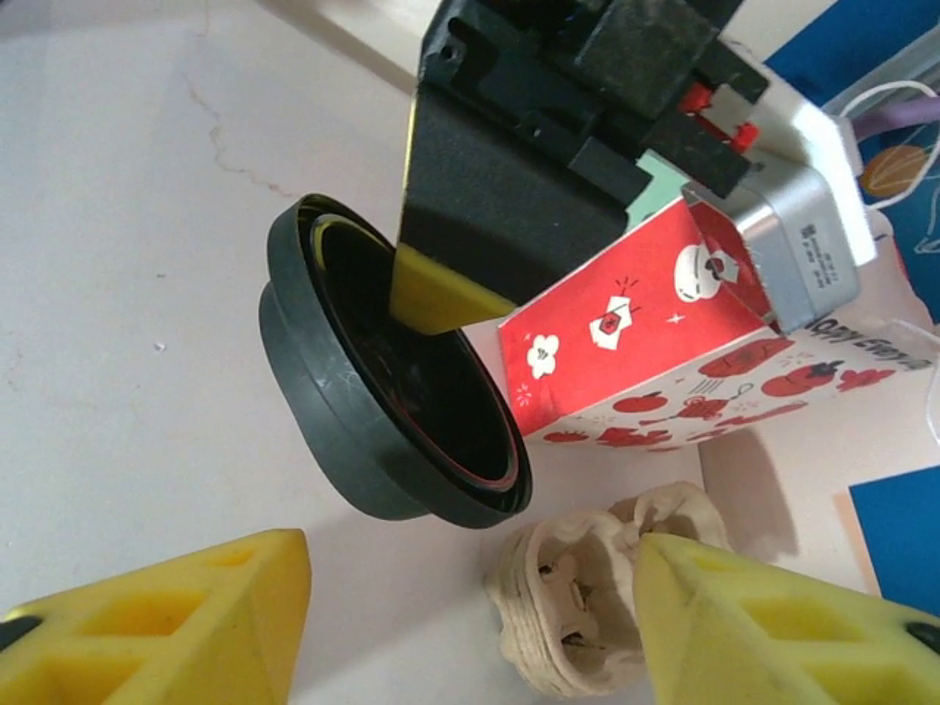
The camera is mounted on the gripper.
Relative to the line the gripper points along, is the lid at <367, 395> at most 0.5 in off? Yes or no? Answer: no
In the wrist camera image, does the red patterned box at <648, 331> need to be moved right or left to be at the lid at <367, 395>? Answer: left
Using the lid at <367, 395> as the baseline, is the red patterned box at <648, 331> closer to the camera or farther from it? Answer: farther
